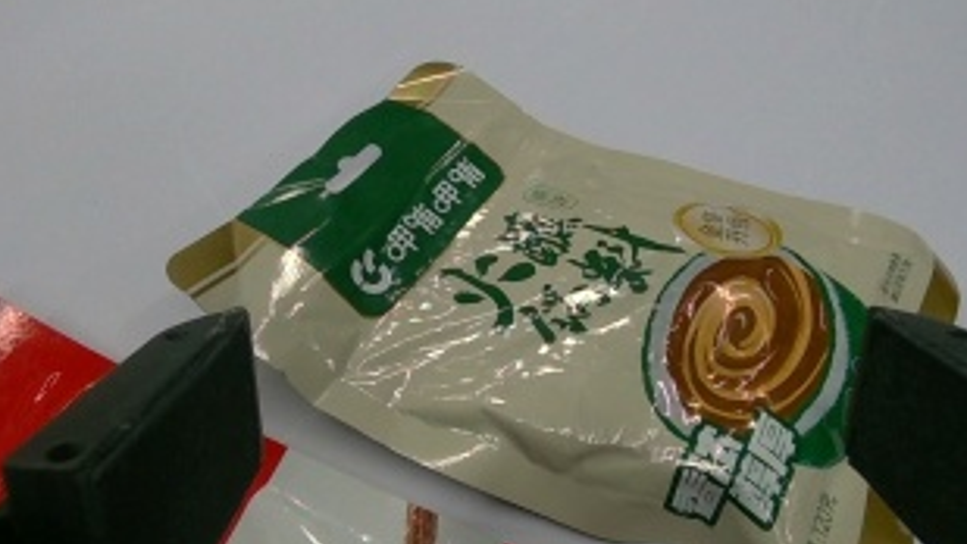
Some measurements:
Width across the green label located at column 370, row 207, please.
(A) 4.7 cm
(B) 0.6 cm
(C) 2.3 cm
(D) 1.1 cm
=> A
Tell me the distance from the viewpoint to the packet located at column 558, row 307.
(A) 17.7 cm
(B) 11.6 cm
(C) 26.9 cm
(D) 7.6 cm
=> A
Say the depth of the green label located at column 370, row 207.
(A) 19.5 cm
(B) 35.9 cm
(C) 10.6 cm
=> A
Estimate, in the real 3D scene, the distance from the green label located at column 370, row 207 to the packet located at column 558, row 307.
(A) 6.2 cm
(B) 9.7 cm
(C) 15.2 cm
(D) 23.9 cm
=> A
